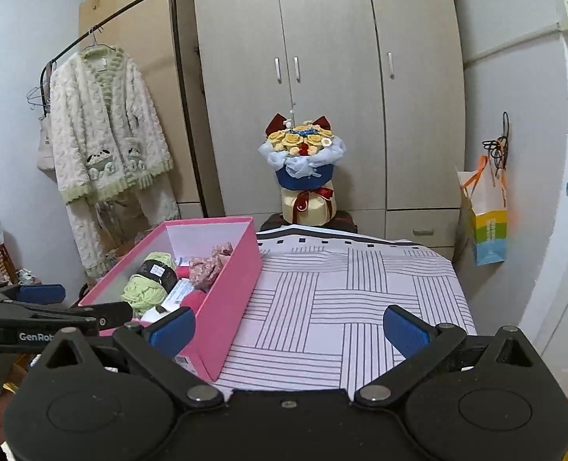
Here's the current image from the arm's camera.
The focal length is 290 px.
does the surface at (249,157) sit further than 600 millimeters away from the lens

yes

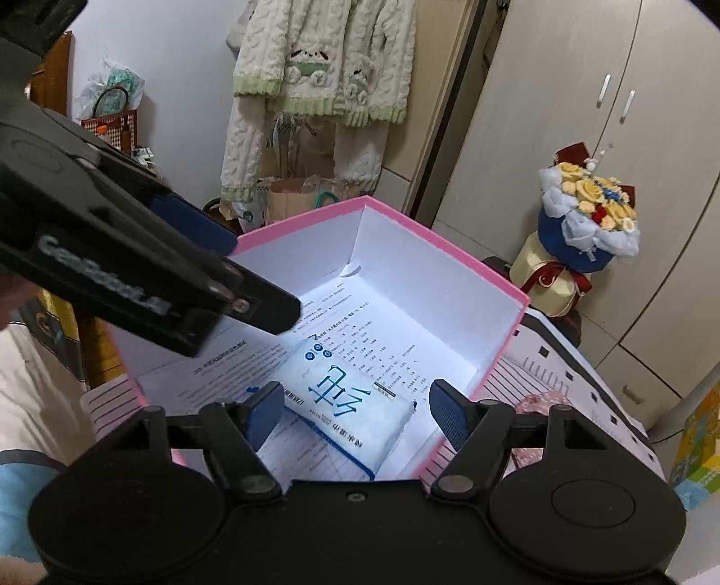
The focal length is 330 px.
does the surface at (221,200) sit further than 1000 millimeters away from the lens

yes

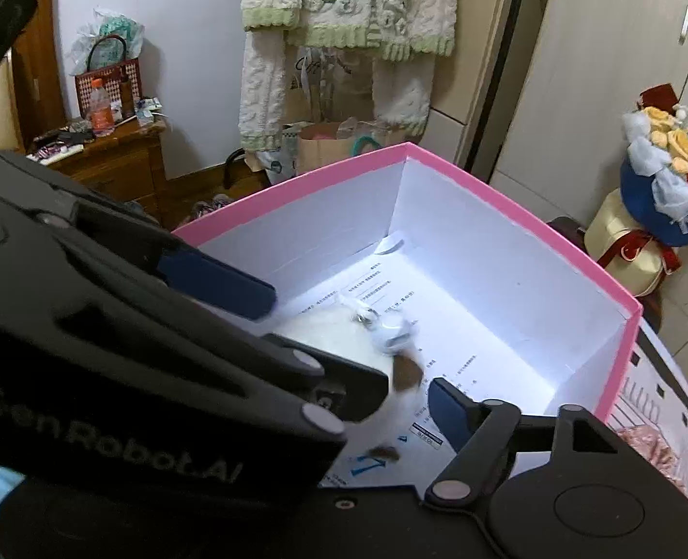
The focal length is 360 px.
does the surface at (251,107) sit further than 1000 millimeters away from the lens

no

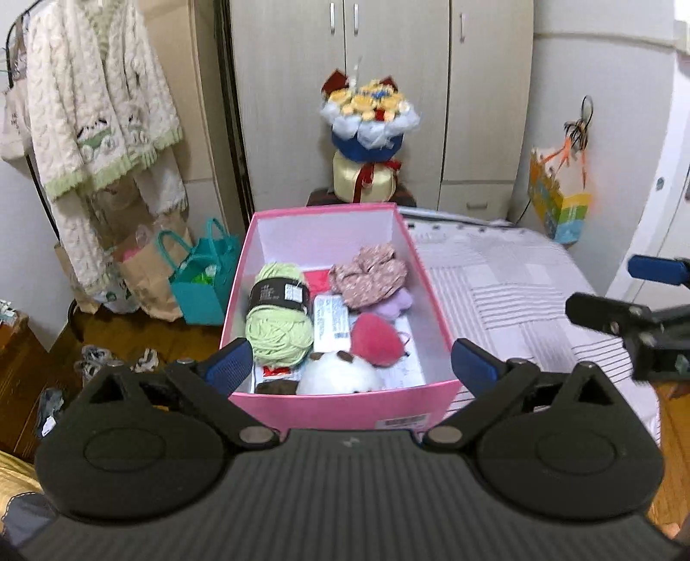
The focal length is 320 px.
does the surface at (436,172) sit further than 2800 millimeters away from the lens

no

